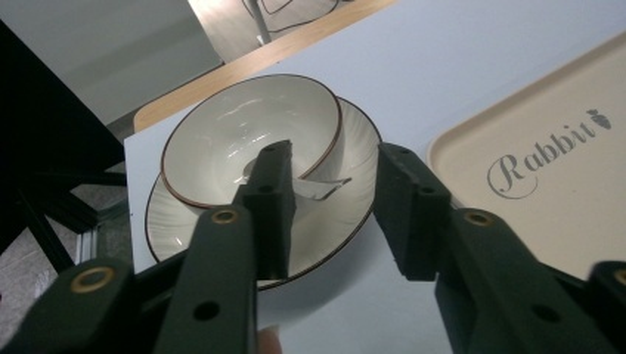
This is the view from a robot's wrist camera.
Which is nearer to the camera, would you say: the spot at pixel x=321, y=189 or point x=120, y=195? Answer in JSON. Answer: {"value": "spot at pixel x=321, y=189"}
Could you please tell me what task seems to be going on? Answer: The gripper seems to be handling a bowl that is resting on another dish.
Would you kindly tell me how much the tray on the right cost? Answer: I'm sorry, but the tray's price can't be told from the photo.
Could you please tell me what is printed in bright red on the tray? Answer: The printing is dark grey, not red.
